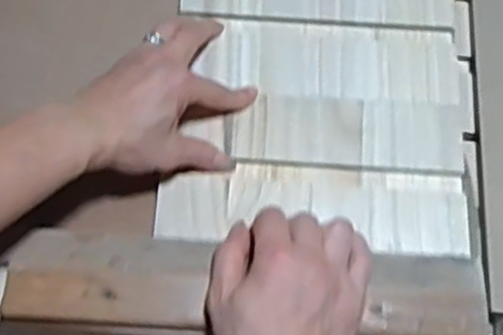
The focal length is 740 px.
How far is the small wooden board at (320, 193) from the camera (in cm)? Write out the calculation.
Edges: (156, 199), (468, 217)
True size ≈ 25.5 cm
Apparent size = √((468 − 156)² + (217 − 199)²) = 313 px
Distance from the camera = focal length × true size ÷ apparent size = 740 × 25.5 ÷ 313 = 60.3 cm
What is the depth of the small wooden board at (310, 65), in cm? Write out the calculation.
Edges: (195, 62), (458, 77)
True size ≈ 23.6 cm
Apparent size = √((458 − 195)² + (77 − 62)²) = 263 px
Distance from the camera = focal length × true size ÷ apparent size = 740 × 23.6 ÷ 263 = 66.4 cm
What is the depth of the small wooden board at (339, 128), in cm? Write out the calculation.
Edges: (183, 127), (462, 145)
True size ≈ 23.9 cm
Apparent size = √((462 − 183)² + (145 − 127)²) = 280 px
Distance from the camera = focal length × true size ÷ apparent size = 740 × 23.9 ÷ 280 = 63.2 cm
